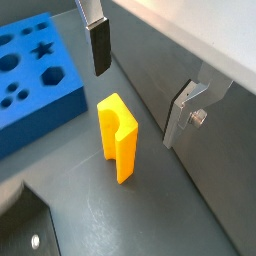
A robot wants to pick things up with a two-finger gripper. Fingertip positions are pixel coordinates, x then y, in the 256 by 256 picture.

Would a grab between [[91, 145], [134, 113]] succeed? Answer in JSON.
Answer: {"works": true}

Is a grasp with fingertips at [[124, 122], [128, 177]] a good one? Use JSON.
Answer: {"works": false, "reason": "finger_hits_object"}

